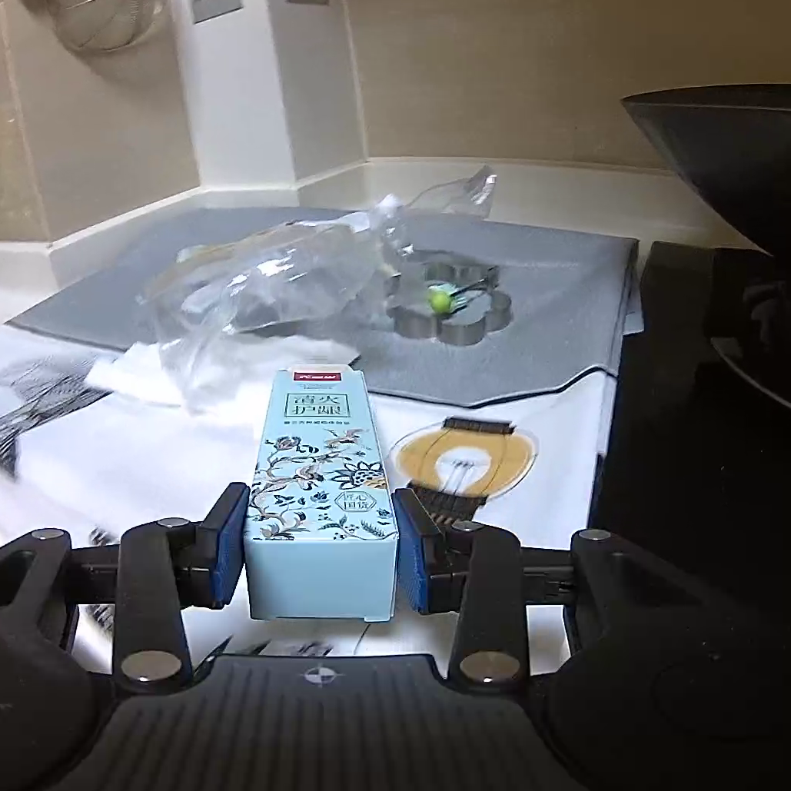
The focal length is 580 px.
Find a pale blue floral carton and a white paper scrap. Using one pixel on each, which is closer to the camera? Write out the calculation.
Pale blue floral carton: pixel (319, 480), depth ~ 13.8 cm
White paper scrap: pixel (142, 377), depth ~ 34.3 cm
Depths: 13.8 < 34.3
Closer to the camera: pale blue floral carton
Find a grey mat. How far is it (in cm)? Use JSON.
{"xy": [550, 342], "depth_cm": 31.5}
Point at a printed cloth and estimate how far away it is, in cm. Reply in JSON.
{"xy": [111, 450], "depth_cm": 26.9}
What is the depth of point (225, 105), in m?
0.619
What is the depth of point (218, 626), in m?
0.167
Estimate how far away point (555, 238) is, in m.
0.466
